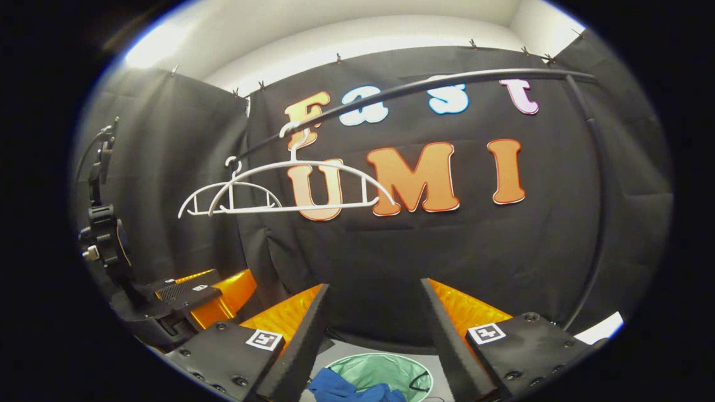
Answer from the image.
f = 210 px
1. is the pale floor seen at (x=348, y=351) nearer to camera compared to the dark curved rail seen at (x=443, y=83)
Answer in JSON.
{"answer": false}
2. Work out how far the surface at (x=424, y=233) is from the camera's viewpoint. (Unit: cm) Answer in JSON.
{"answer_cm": 86.7}
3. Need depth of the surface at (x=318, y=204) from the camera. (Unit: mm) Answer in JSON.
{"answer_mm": 1054}
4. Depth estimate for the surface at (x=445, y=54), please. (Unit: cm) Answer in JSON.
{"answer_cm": 73.4}
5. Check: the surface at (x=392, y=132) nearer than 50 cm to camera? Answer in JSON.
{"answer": false}
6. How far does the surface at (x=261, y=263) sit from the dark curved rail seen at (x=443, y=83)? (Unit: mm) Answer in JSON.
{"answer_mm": 1327}
